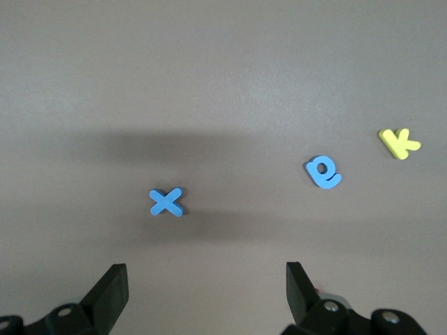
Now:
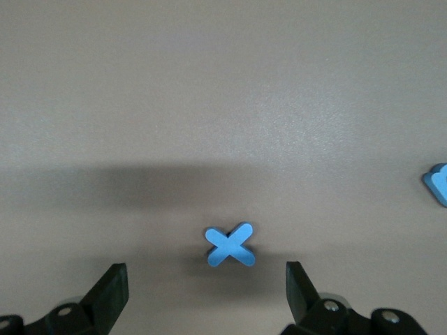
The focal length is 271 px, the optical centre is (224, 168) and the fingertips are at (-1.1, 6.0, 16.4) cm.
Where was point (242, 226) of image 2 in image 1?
[174, 190]
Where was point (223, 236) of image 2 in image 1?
[161, 196]
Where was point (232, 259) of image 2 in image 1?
[166, 211]
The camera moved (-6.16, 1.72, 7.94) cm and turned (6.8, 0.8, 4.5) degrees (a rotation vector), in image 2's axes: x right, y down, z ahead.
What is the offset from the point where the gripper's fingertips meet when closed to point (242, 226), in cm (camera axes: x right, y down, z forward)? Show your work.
Match in image 1: (174, 190)
Lens distortion: small
Corrected for the turn = (174, 190) rotated by (-6.8, -0.8, -4.5) degrees = (172, 227)
Disparity in x = 172 - 242 = -70 px
Pixels from centre = 172 - 224 = -52 px
Depth = (focal length × move right - pixels from centre × move ahead) / disparity = (271 × (-6.16) - (-52) × 7.94) / (-70) = (-1669.36 - (-412.88)) / (-70) = -1256.48 / (-70) = 17.9 cm
Right of the camera = (x - centre x) × depth / focal length = (242 - 224) × 17.9 / 271 = 1.2 cm
Down from the camera = (y - centre y) × depth / focal length = (226 - 168) × 17.9 / 271 = 3.8 cm
From the fingertips = (right, down, depth) - fingertips = (1.2, 3.8, 17.9) - (-1.1, 6.0, 16.4) = (2.3, -2.2, 1.5) cm
If I closed now, would that point be between the fingertips? no
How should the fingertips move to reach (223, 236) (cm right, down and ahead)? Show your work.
Match in image 1: (161, 196)
Lens distortion: small
Corrected for the turn = (161, 196) rotated by (-6.8, -0.8, -4.5) degrees = (159, 234)
Disparity in x = 159 - 223 = -64 px
Pixels from centre = 159 - 224 = -65 px
Depth = (focal length × move right - pixels from centre × move ahead) / disparity = (271 × (-6.16) - (-65) × 7.94) / (-64) = (-1669.36 - (-516.1)) / (-64) = -1153.26 / (-64) = 18.0 cm
Right of the camera = (x - centre x) × depth / focal length = (223 - 224) × 18.0 / 271 = -0.1 cm
Down from the camera = (y - centre y) × depth / focal length = (236 - 168) × 18.0 / 271 = 4.5 cm
From the fingertips = (right, down, depth) - fingertips = (-0.1, 4.5, 18.0) - (-1.1, 6.0, 16.4) = (1.0, -1.5, 1.6) cm
If I closed now, would that point be between the fingertips? no
